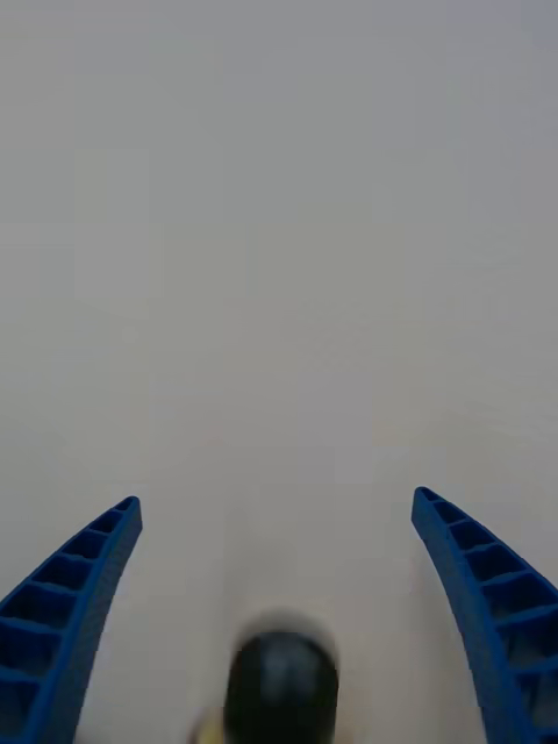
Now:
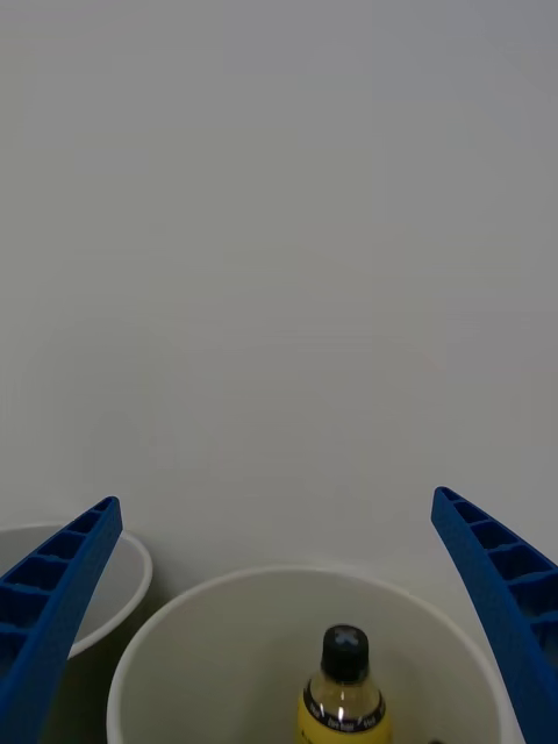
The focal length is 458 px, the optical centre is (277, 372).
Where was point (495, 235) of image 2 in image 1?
out of view
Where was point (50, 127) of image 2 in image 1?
out of view
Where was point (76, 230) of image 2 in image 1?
out of view
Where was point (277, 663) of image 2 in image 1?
out of view
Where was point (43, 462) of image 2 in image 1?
out of view
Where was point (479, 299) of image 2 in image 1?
out of view
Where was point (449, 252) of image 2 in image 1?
out of view
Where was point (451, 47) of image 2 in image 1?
out of view
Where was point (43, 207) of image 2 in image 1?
out of view
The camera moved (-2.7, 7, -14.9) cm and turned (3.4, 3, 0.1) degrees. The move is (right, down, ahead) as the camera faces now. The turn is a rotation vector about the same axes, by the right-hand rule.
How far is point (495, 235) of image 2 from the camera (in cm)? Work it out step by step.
Same point in image 1: out of view, so can't triangulate
Estimated depth ≈ 28.8 cm
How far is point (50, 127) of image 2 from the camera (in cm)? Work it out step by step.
Same point in image 1: out of view, so can't triangulate
Estimated depth ≈ 39.1 cm
